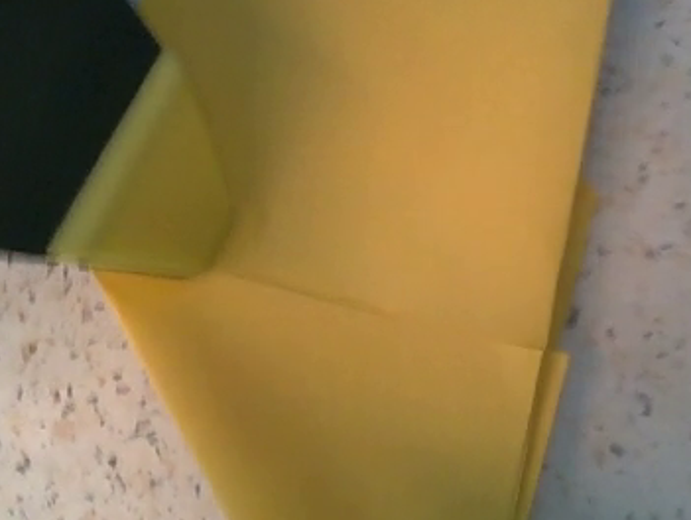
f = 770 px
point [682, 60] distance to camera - 175 mm
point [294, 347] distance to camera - 151 mm
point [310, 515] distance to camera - 145 mm
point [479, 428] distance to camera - 146 mm
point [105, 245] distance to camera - 114 mm
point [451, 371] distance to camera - 148 mm
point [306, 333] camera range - 151 mm
